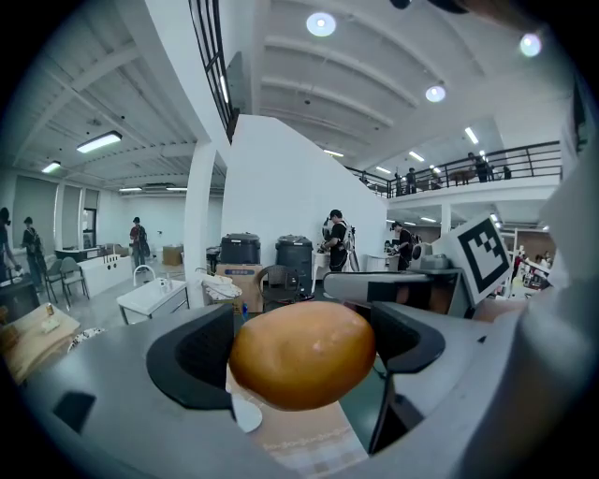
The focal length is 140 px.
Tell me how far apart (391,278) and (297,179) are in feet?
9.51

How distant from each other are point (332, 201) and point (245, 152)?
205.5 cm

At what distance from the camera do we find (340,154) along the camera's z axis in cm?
713.8

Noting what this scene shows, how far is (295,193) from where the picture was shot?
274.6cm

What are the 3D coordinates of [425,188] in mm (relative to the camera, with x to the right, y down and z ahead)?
(4728, -1917, 4263)

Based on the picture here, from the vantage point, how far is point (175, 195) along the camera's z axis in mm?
4132

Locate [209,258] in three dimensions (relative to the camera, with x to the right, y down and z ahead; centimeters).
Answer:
(-207.6, 45.8, 281.1)

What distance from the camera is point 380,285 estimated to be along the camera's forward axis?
117 mm

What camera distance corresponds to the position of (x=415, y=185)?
14.473 ft

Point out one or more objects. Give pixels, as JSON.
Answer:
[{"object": "bun", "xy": [302, 353]}, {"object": "white plate", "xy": [245, 412]}]

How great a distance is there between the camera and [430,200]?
12.181 ft

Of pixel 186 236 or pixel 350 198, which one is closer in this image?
pixel 186 236

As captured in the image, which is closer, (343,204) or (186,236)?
(186,236)

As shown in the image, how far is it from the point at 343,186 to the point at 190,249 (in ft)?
10.16

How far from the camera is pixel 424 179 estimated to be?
4149mm

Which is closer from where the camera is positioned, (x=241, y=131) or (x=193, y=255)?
(x=193, y=255)

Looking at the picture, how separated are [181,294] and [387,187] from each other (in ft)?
23.51

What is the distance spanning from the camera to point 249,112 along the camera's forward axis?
11.352 ft
